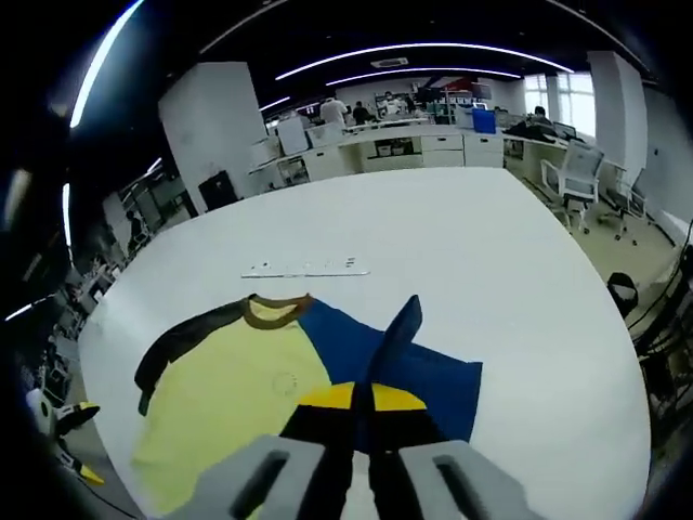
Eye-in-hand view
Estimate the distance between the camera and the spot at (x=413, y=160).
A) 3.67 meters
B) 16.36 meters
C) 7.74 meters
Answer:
A
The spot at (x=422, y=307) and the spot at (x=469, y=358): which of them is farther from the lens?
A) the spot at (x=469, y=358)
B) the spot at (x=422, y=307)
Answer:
B
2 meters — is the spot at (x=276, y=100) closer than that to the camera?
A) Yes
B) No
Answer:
B
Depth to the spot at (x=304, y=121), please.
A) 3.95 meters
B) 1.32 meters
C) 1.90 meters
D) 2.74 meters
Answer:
C
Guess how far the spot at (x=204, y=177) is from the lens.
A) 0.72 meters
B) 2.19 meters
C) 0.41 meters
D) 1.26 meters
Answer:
B
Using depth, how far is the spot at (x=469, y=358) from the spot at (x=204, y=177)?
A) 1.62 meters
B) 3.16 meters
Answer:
B
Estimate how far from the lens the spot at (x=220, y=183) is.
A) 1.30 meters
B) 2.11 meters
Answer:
B
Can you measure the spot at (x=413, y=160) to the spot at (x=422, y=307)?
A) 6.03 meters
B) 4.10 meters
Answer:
B
